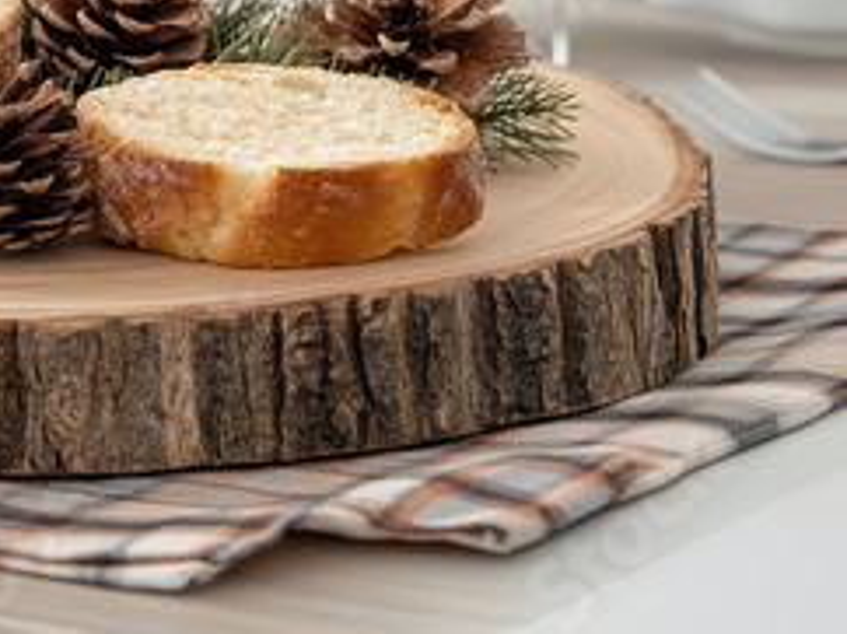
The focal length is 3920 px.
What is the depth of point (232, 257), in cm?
95.6
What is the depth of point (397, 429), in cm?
93.7
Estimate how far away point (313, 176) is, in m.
0.950
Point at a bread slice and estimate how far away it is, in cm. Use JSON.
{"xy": [281, 166], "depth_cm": 95.1}
